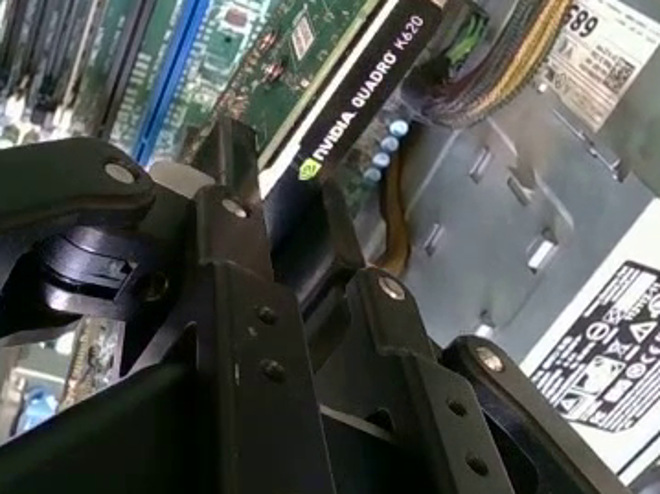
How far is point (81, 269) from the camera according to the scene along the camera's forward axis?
105 mm

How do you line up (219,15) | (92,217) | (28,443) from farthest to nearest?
1. (219,15)
2. (92,217)
3. (28,443)

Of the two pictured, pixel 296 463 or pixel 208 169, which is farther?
pixel 208 169

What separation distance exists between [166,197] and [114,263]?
0.63 inches

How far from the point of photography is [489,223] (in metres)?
0.28

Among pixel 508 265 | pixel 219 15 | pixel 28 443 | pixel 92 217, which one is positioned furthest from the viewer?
pixel 219 15

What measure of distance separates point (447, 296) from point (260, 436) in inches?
9.03

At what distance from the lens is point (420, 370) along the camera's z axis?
4.01 inches

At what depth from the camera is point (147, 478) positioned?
0.231 ft

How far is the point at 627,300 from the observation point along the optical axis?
0.24m

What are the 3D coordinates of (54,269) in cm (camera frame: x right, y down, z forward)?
(-4.0, 0.3, 10.3)

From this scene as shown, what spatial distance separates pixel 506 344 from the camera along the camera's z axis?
0.26 m

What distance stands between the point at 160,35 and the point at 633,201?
0.20 meters

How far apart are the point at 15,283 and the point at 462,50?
234 mm

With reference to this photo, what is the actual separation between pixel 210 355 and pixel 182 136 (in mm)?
264

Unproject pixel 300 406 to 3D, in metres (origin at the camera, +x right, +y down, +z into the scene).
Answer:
(-0.003, 0.017, 0.081)

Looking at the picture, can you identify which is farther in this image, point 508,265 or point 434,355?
point 508,265

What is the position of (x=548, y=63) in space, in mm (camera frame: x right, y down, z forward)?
(82, -70, 281)

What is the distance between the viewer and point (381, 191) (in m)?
0.36

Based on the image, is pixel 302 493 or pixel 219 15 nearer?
pixel 302 493

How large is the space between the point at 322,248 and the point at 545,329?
12.8 cm

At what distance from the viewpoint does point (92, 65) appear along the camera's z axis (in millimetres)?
308

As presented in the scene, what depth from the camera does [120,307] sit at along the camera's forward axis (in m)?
0.11
